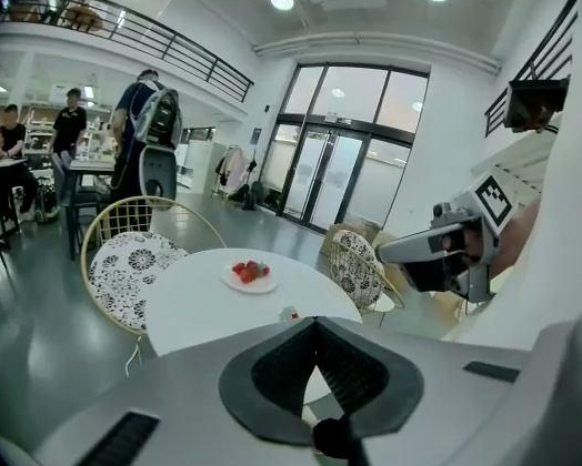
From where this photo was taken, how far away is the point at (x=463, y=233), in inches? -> 5.5 inches.
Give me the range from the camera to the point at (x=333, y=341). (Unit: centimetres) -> 8.4 centimetres.
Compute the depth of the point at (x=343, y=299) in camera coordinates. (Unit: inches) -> 17.7 inches.
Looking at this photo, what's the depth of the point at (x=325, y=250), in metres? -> 2.759 metres.
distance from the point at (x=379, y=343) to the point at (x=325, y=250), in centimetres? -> 276.0 centimetres.
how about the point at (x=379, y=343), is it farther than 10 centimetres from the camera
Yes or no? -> No.
